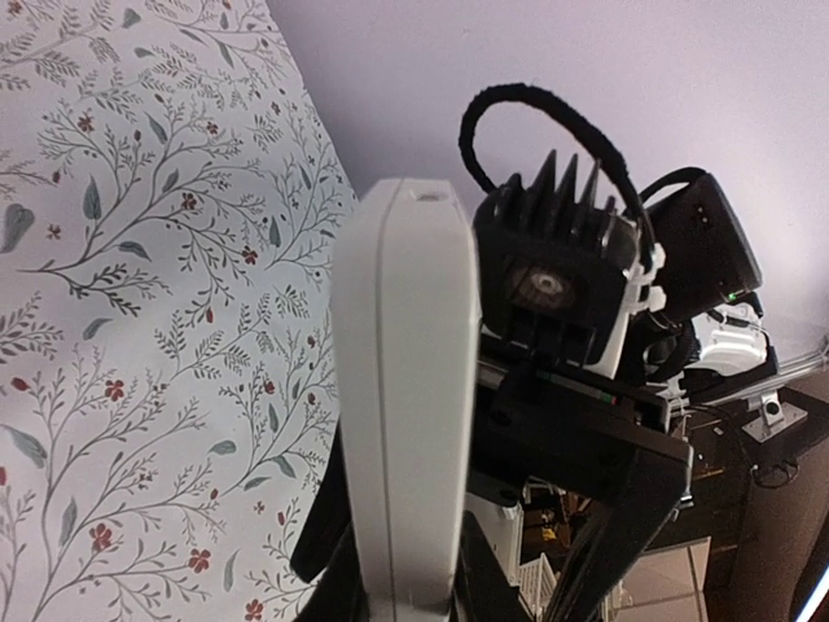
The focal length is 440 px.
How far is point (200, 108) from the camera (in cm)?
34.7
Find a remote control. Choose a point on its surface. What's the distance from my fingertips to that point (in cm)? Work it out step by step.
Where the fingertips would meet: pixel (412, 533), depth ≈ 9.3 cm
Remote control: pixel (403, 390), depth ≈ 4.8 cm
Ahead = object depth − fingertip depth = 4.8 − 9.3 = -4.5 cm
Right of the fingertips ≈ -0.1 cm
Down from the fingertips ≈ -4.3 cm
Distance = √(ahead² + right² + down²) = √((-4.5)² + (-0.1)² + (-4.3)²) = 6.2 cm
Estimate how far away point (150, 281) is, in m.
0.267
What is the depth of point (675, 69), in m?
0.474
